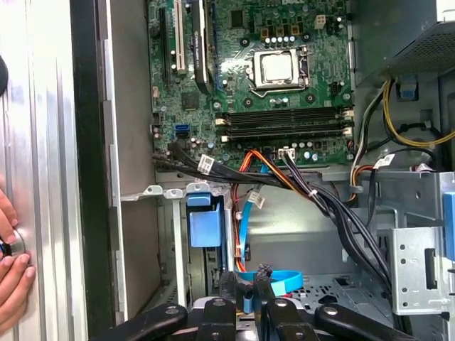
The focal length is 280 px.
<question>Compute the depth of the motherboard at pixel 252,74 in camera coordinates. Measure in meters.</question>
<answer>Depth: 0.342 meters.</answer>
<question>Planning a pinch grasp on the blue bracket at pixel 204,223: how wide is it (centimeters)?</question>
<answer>It measures about 2.4 centimeters.</answer>
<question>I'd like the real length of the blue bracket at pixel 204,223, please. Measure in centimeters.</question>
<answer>It comes to about 4.0 centimeters.</answer>
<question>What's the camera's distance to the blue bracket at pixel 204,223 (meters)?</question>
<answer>The blue bracket at pixel 204,223 sits about 0.208 meters away.</answer>
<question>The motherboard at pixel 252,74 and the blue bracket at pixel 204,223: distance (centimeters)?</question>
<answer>approx 21.2 centimeters</answer>
